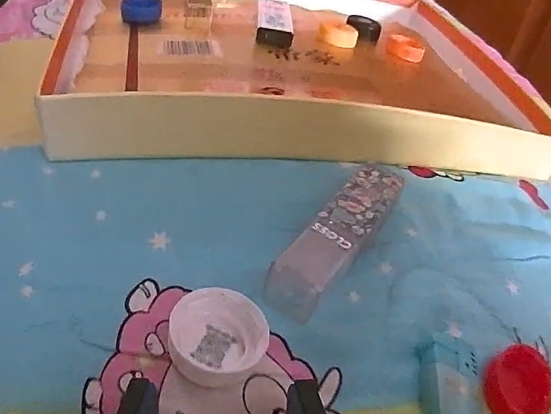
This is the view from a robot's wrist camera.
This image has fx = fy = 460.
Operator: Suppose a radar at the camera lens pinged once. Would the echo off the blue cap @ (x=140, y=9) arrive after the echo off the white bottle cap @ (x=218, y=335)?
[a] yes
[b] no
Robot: a
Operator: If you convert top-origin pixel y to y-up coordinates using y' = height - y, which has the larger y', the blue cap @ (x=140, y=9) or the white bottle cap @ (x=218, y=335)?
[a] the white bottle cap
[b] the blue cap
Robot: b
